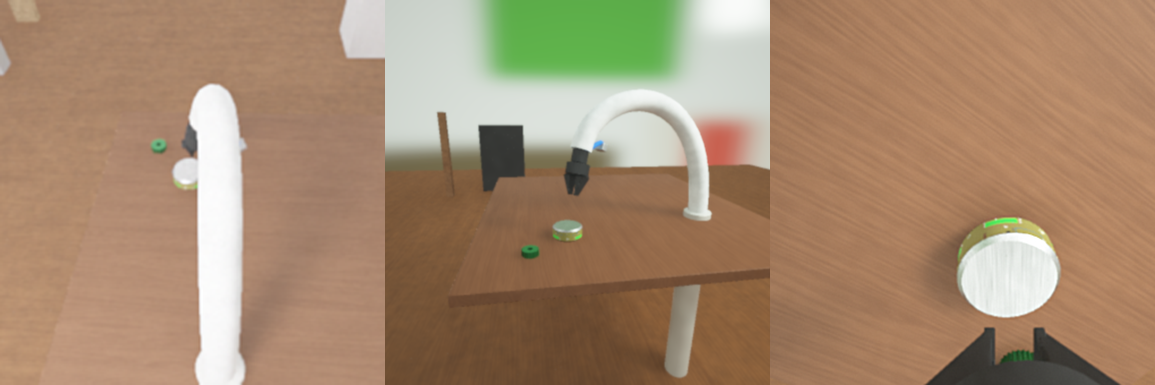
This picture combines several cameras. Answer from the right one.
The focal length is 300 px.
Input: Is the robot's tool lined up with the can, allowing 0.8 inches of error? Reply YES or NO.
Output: YES.
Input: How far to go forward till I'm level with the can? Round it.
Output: The can is 3 inches ahead.
